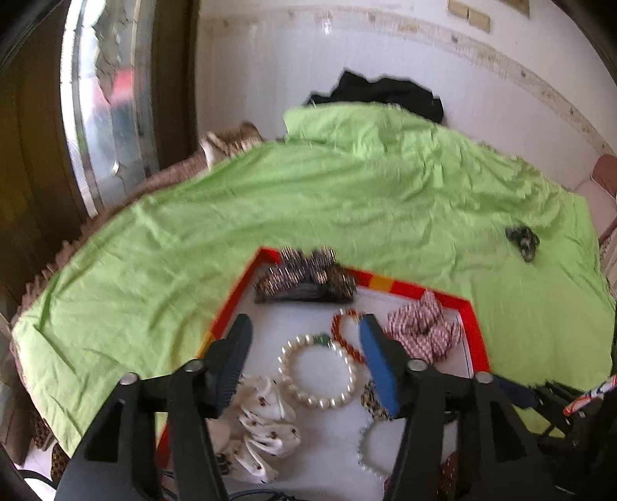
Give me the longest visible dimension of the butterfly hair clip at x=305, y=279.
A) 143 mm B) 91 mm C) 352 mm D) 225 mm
B
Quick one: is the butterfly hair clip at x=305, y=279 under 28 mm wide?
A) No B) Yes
A
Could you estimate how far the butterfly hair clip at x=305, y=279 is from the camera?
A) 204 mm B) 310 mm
A
